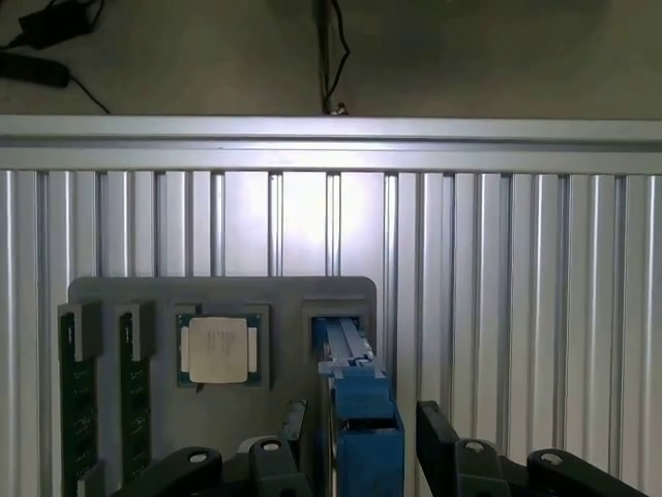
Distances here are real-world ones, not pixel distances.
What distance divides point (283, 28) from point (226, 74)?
20.4cm

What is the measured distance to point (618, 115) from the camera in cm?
111.7

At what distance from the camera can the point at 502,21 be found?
110.8 cm

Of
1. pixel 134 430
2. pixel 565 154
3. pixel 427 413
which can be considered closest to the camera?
pixel 427 413

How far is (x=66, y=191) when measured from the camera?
276 millimetres

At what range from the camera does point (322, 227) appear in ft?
0.913

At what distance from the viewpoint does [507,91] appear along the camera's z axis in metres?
1.106

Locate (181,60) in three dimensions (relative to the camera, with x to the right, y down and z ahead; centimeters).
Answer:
(-40.9, -53.0, 111.2)

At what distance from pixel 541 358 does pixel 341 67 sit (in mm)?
1009

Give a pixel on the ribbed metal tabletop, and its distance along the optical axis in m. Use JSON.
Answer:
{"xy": [498, 260], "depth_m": 0.280}

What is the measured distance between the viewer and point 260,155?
277 mm

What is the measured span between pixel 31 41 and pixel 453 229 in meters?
1.324

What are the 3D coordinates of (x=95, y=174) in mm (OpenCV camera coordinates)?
(-160, -54, 276)

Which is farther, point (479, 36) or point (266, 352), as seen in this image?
point (479, 36)

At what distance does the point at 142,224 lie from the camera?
27.7cm

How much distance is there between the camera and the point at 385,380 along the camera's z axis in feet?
0.404

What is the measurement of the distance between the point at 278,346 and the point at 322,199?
103 mm

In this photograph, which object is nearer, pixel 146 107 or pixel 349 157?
pixel 349 157

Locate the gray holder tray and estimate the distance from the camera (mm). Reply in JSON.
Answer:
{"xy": [278, 296], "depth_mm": 270}
